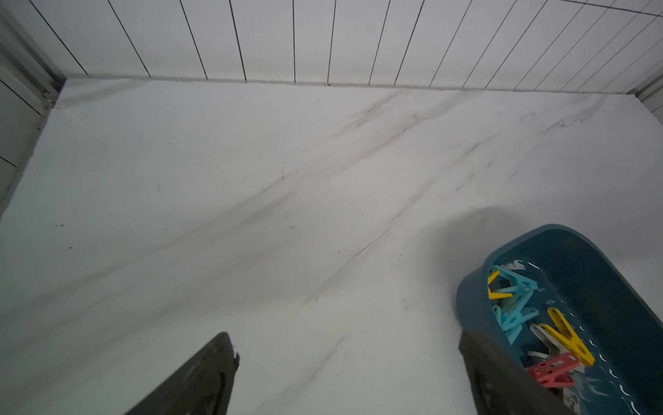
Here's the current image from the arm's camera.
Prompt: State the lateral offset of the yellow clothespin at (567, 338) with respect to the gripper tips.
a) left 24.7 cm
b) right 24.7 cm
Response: b) right 24.7 cm

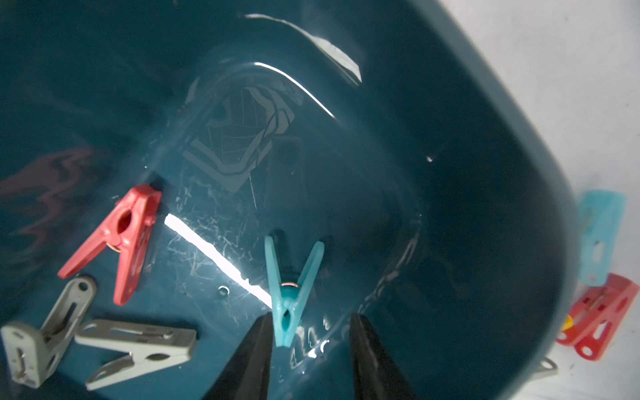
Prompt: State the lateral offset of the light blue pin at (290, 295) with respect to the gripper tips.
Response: left 1.3 cm

